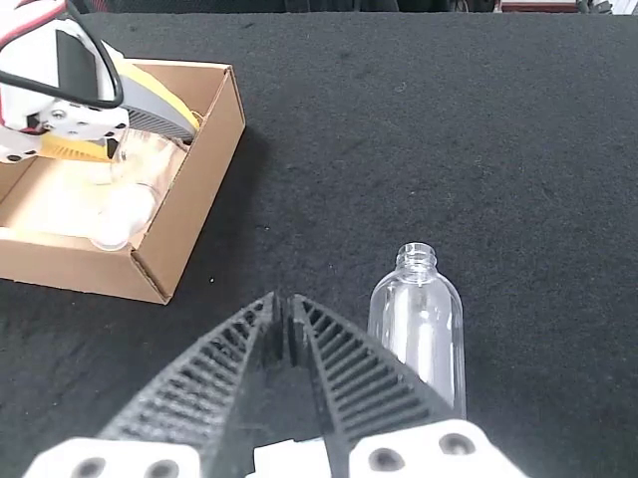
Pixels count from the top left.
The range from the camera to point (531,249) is 0.25 m.
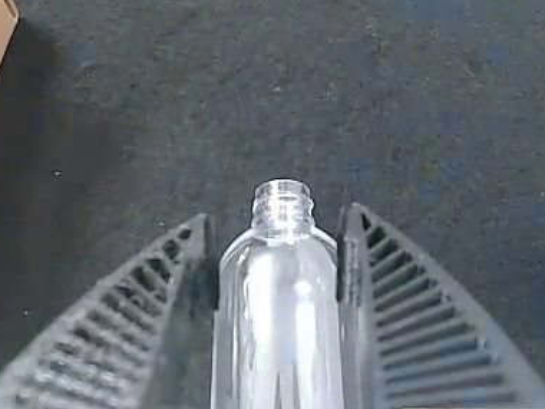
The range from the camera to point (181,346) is 0.11 m.
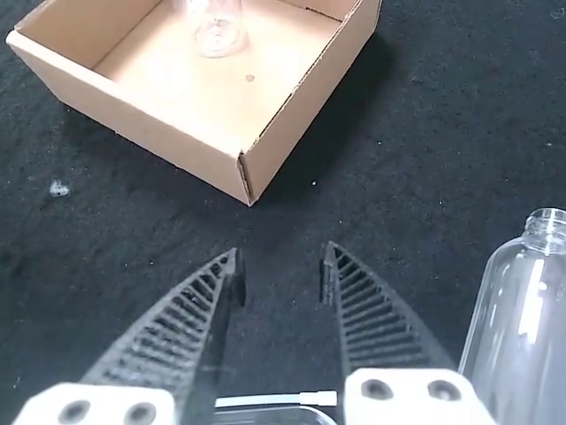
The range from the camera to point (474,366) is 0.17 m.
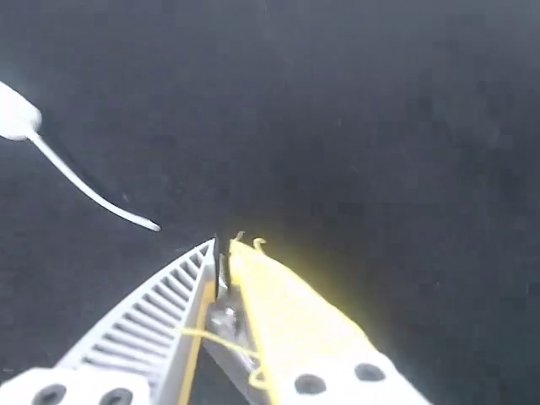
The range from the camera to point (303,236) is 0.22 m.
